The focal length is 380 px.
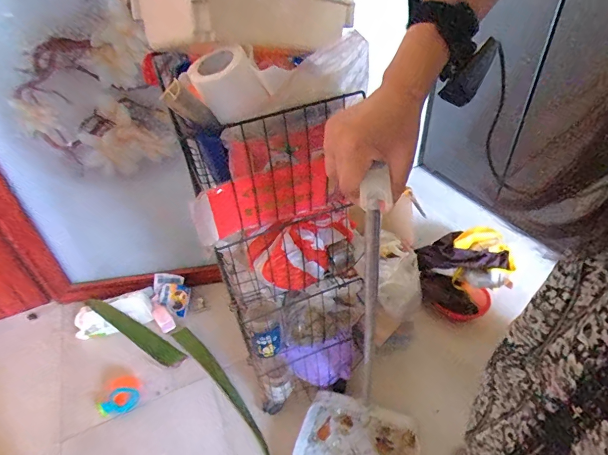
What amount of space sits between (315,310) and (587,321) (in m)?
0.50

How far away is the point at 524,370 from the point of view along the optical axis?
548 millimetres

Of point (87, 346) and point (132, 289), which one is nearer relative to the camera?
point (87, 346)

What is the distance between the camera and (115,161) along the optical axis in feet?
3.55

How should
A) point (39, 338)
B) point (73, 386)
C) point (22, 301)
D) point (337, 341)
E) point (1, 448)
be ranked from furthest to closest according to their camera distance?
1. point (22, 301)
2. point (39, 338)
3. point (73, 386)
4. point (1, 448)
5. point (337, 341)

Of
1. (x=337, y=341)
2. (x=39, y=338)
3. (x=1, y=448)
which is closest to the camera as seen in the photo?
(x=337, y=341)

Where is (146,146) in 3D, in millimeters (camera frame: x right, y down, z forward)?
(-435, -223, 1062)

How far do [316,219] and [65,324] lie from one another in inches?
43.35

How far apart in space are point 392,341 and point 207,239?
684mm

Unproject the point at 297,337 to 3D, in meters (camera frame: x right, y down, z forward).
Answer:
(-0.013, 0.232, 0.815)

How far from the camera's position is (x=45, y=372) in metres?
1.16

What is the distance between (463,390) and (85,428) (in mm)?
1030

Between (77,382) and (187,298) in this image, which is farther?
(187,298)

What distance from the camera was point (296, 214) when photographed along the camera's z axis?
2.066ft

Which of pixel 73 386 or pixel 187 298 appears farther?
pixel 187 298

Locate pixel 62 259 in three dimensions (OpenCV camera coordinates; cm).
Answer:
(-102.1, 13.7, 162.4)

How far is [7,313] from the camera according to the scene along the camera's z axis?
1.62 meters

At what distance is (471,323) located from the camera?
1.16 meters

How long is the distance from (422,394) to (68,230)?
1326 millimetres

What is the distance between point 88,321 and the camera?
1238mm

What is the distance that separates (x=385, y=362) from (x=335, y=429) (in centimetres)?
28.2

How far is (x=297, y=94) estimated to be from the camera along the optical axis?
50.2cm

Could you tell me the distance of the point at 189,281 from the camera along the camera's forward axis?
4.446 ft
